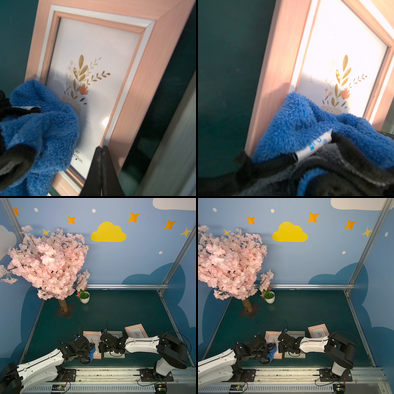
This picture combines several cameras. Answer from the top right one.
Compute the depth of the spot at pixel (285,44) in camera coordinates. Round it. 0.07 m.
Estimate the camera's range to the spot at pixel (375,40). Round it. 0.10 m.
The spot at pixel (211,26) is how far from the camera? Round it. 0.07 m.
